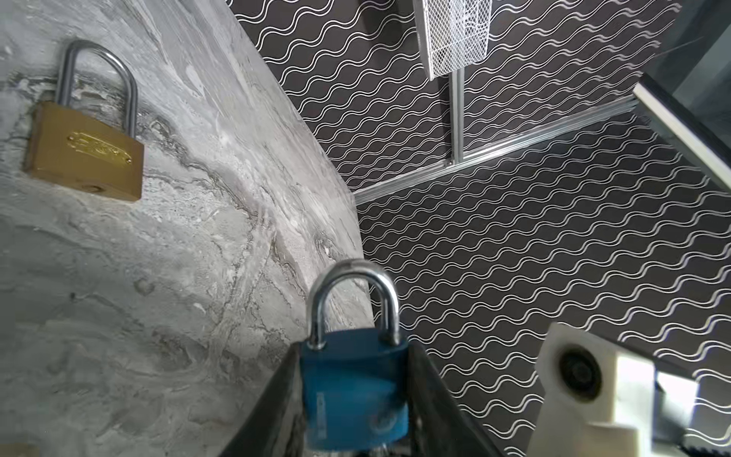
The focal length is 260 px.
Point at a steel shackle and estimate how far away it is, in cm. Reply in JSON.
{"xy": [356, 267], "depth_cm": 8.4}
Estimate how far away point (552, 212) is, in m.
0.74
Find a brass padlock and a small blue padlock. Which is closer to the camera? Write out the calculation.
Brass padlock: at (82, 156), depth ≈ 16.4 cm
Small blue padlock: at (354, 367), depth ≈ 7.8 cm
Depths: 7.8 < 16.4
Closer: small blue padlock
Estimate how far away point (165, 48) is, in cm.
27.5
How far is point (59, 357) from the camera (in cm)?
14.1
